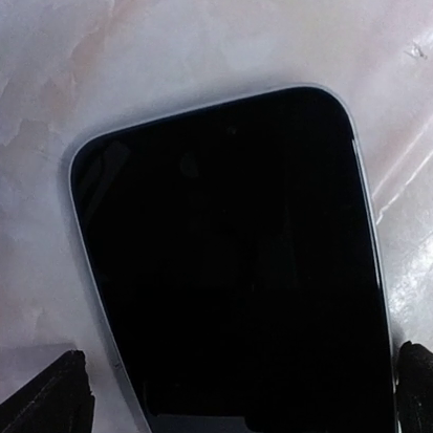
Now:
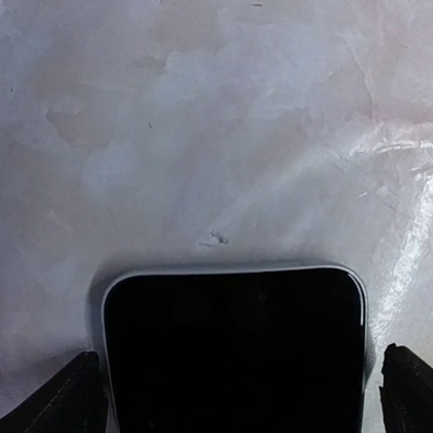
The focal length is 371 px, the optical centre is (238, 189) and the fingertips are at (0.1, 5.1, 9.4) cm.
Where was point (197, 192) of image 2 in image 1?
[405, 8]
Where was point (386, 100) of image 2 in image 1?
out of view
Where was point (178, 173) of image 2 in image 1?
out of view
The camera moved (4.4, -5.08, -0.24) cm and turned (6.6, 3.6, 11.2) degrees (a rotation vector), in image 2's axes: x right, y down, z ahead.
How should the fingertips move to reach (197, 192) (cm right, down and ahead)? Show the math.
In image 1: (405, 8)
Lens distortion: too large to triangulate
Depth ~ 10.3 cm
Right of the camera = (x - centre x) * depth / focal length = (197 - 238) * 10.3 / 371 = -1.1 cm
Down from the camera = (y - centre y) * depth / focal length = (192 - 189) * 10.3 / 371 = 0.1 cm
From the fingertips = (right, down, depth) - fingertips = (-1.1, 0.1, 10.3) - (0.1, 5.1, 9.4) = (-1.2, -5.0, 0.9) cm
Between the fingers? no
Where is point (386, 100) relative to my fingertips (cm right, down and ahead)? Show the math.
In image 1: out of view, so can't triangulate
Depth ~ 10.9 cm
Right of the camera ~ 4.7 cm
Down from the camera ~ -2.8 cm
From the fingertips = (right, down, depth) - fingertips = (4.7, -2.8, 10.9) - (0.1, 5.1, 9.4) = (4.6, -7.9, 1.5) cm
Between the fingers? no
